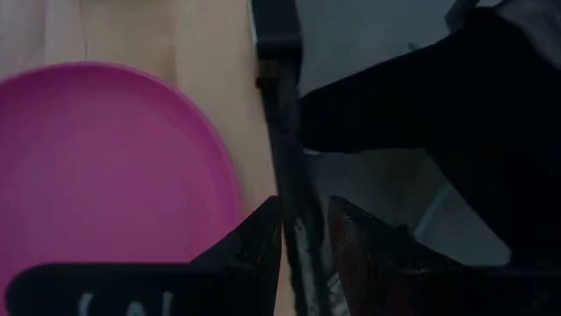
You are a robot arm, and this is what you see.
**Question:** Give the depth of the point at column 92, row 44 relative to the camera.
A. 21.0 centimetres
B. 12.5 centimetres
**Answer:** A

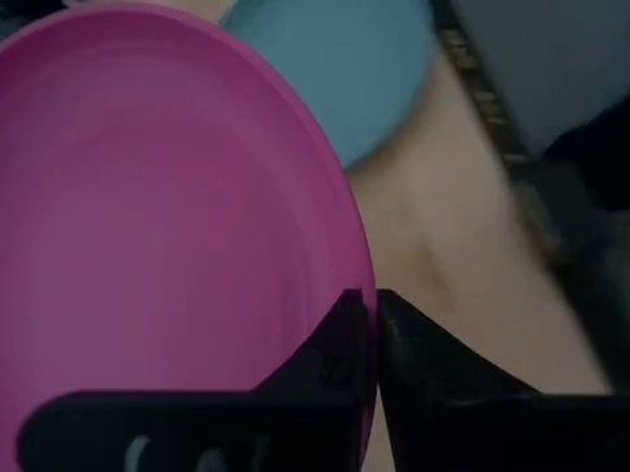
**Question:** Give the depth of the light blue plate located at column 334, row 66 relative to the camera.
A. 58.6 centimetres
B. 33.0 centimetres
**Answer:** B

